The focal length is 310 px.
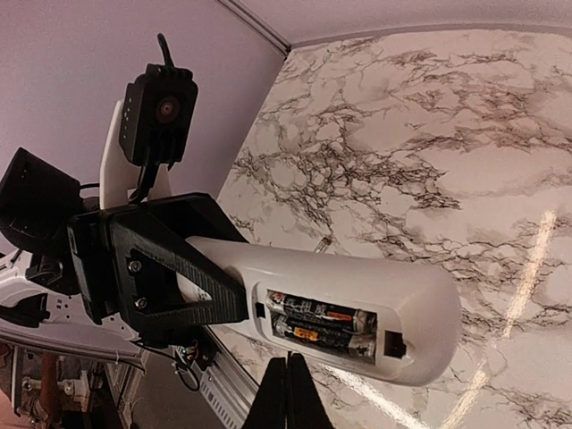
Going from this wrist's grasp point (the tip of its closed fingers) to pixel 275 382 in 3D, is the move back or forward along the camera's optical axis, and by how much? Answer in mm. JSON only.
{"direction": "back", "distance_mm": 19}

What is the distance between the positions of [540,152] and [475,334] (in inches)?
9.29

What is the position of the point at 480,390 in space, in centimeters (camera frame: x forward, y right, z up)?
(25.2, 22.4, -19.8)

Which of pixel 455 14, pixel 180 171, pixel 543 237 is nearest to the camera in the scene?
pixel 543 237

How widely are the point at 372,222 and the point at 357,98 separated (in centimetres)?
24.8

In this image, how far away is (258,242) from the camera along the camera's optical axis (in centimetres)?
59.2

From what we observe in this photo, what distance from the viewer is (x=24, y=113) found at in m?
0.483

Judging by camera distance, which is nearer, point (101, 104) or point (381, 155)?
point (381, 155)

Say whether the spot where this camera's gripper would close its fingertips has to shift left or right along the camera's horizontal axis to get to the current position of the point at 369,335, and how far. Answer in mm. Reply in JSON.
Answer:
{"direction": "right", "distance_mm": 26}

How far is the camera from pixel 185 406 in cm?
58.3

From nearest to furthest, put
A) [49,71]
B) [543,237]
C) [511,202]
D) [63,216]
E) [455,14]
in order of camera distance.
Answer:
[63,216], [543,237], [511,202], [455,14], [49,71]

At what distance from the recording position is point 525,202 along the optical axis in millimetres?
284

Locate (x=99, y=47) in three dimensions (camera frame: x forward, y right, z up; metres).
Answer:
(0.547, -0.405, 0.371)

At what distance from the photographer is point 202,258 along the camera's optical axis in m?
0.132

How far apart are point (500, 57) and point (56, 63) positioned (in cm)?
84.4

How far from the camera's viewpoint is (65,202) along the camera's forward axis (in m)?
0.185

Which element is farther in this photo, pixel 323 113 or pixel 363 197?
pixel 323 113

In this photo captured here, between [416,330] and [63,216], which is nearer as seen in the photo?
[416,330]

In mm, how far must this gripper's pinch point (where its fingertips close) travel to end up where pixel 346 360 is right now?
20

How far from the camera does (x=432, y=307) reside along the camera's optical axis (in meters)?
0.080

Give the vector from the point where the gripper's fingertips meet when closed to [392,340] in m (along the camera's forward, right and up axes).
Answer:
(-0.009, 0.033, 0.012)

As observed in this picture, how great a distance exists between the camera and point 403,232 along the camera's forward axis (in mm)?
393

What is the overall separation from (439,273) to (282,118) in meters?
0.637

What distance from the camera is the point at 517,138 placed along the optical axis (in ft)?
1.012

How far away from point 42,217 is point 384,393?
40.7cm

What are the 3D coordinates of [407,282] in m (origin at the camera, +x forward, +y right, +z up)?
(0.085, 0.038, -0.021)

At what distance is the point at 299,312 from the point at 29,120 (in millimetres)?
712
